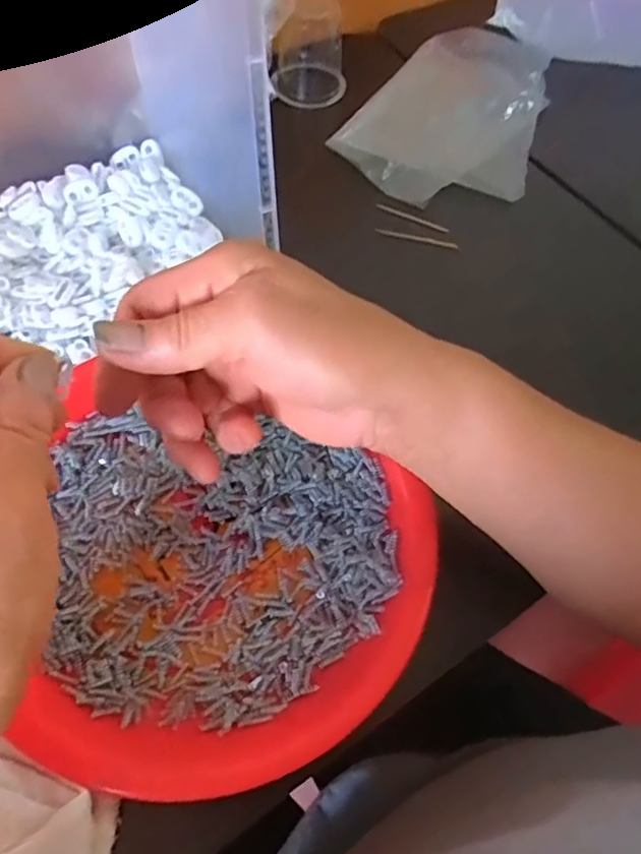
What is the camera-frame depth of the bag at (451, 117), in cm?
51.7
